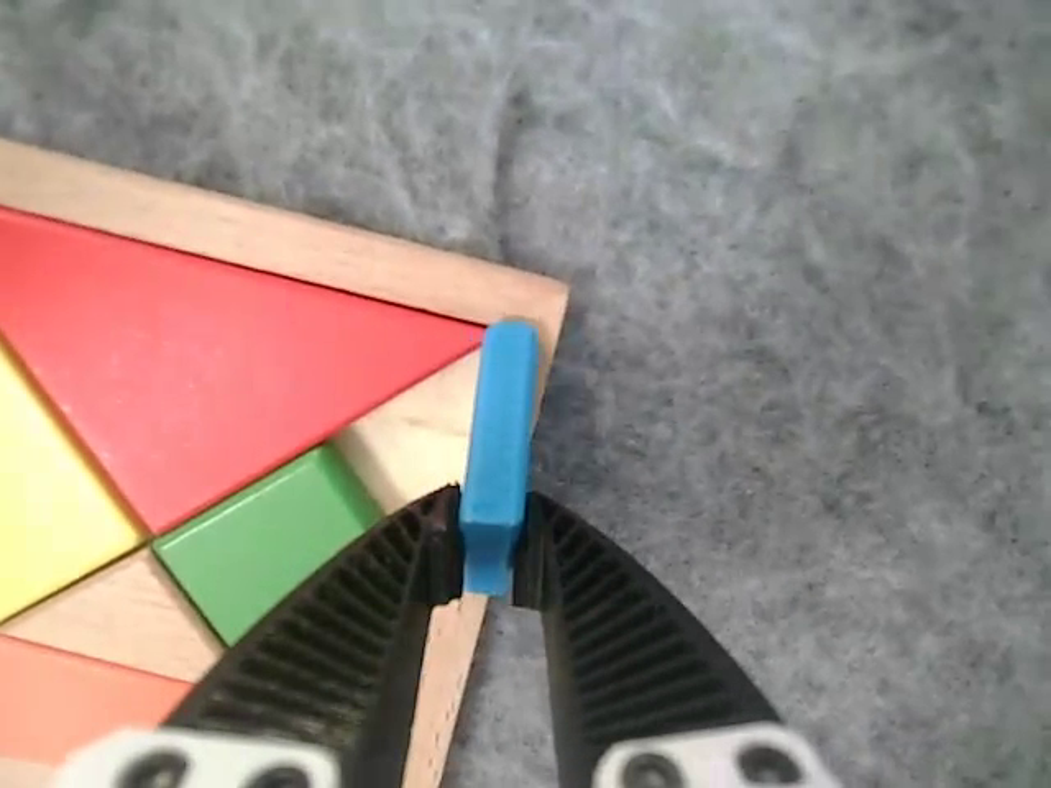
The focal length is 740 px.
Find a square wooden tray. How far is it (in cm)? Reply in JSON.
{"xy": [312, 245], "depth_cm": 12.1}
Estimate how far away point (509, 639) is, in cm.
15.1
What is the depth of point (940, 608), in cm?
14.8
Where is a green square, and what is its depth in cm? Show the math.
Position in the image: (263, 544)
Edges: (187, 597), (348, 470)
Size in pixels = √((348 − 187)² + (597 − 470)²) = 205 px
Real size ≈ 3.8 cm
Depth = focal length × real size / size in pixels = 740 × 3.8 / 205 = 13.7 cm
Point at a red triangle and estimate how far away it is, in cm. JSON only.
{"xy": [212, 353], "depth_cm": 12.6}
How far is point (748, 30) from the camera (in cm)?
12.4
